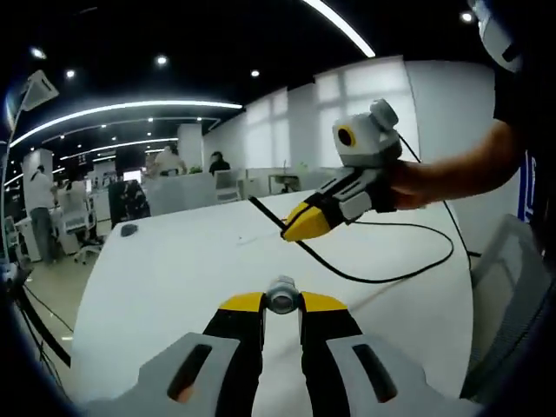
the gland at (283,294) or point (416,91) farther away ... Point (416,91).
